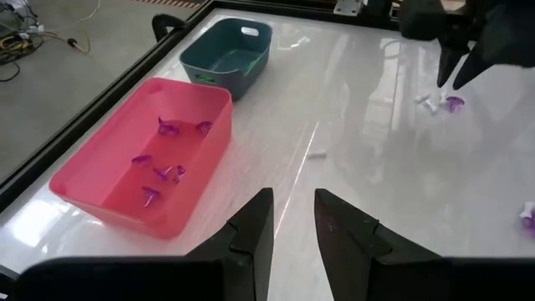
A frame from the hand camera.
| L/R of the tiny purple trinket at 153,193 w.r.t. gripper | Left |
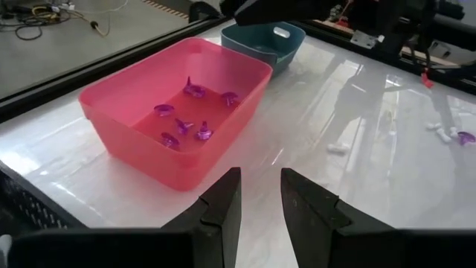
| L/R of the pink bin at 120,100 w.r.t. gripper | Left |
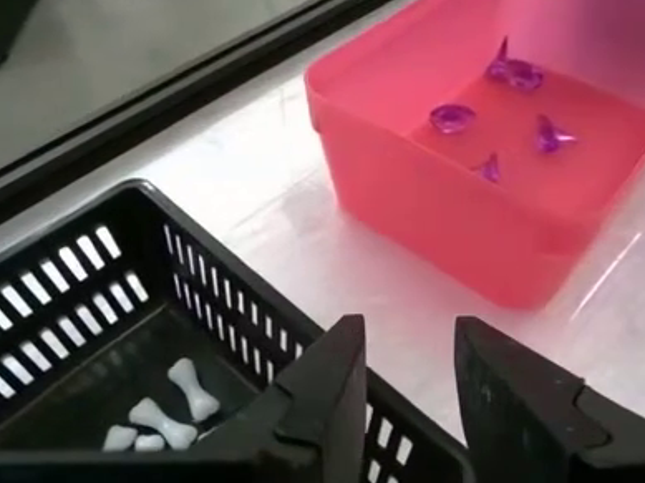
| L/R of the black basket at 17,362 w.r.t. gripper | Left |
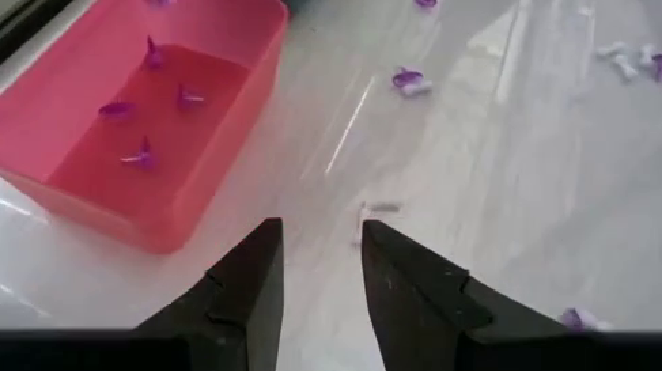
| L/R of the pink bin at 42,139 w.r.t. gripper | Left |
